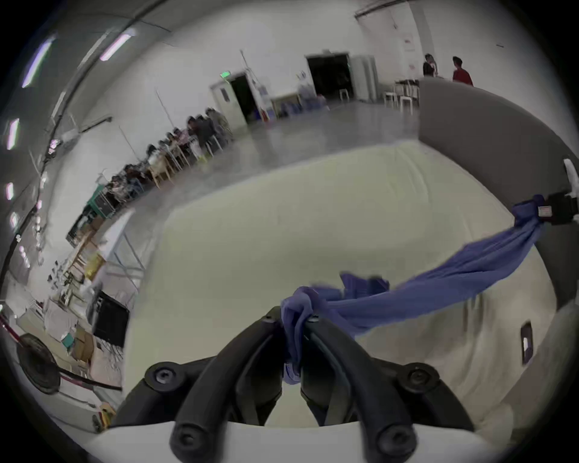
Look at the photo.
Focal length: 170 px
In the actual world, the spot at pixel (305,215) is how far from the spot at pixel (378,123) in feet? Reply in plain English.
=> Taking depth into account, the spot at pixel (305,215) and the spot at pixel (378,123) are 11.7 ft apart.
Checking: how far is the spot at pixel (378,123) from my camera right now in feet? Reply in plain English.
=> The camera is separated from the spot at pixel (378,123) by 9.3 ft.
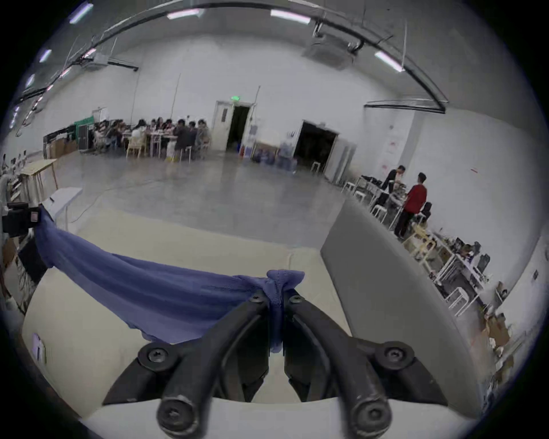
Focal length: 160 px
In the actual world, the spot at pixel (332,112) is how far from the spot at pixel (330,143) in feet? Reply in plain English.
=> Taking depth into account, the spot at pixel (332,112) and the spot at pixel (330,143) are 4.8 ft apart.
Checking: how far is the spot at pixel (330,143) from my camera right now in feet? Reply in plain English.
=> The camera is separated from the spot at pixel (330,143) by 21.2 ft.
